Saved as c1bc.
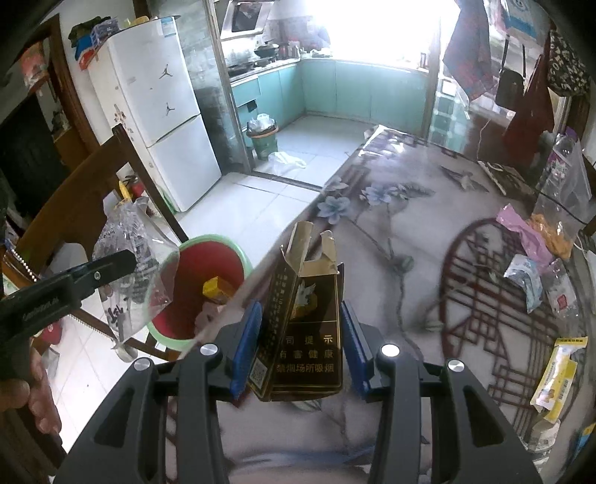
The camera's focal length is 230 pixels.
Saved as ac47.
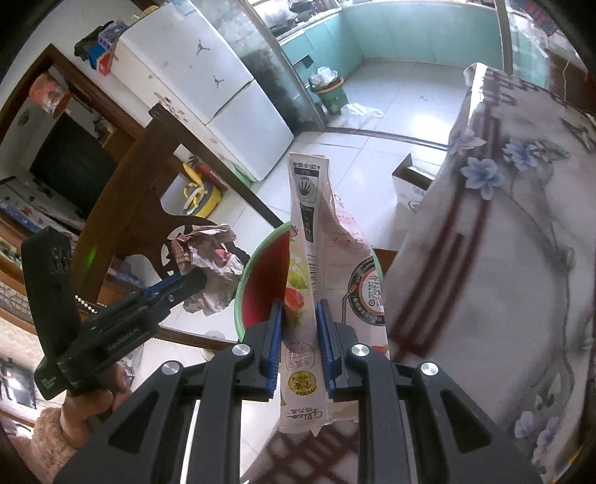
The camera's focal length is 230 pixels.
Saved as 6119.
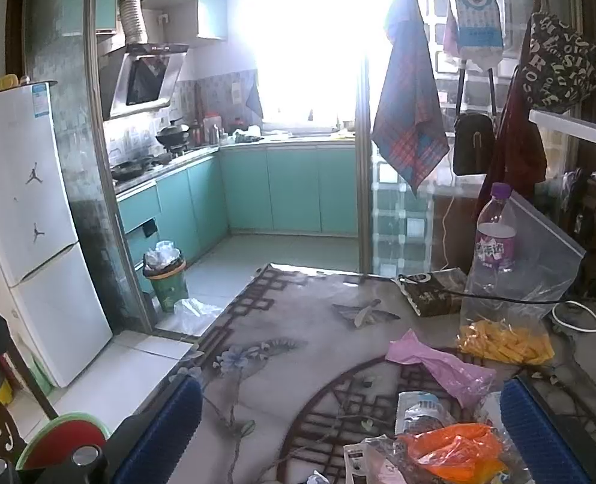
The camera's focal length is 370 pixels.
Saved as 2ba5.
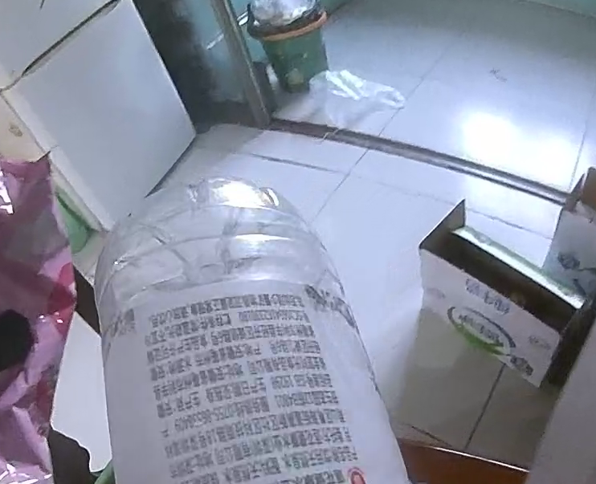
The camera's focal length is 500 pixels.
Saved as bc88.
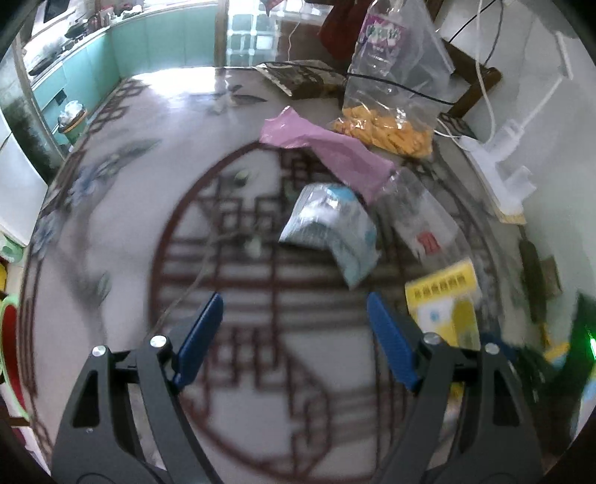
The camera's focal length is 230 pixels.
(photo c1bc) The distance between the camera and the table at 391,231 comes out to 335 millimeters.
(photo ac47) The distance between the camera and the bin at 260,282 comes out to 425 millimeters.
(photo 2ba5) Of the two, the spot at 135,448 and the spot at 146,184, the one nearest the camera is the spot at 135,448.
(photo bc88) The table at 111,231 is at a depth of 181 millimeters.
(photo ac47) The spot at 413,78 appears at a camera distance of 1430 millimeters.
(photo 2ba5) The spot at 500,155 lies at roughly 1365 millimeters from the camera.
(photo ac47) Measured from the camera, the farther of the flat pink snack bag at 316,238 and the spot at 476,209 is the spot at 476,209.
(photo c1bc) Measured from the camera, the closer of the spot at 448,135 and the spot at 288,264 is the spot at 288,264.
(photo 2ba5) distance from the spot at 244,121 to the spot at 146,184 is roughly 402 millimeters
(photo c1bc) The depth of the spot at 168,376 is 63 millimeters.
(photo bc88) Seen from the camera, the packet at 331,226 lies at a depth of 193 millimeters.
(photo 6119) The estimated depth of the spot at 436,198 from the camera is 1153 millimeters.
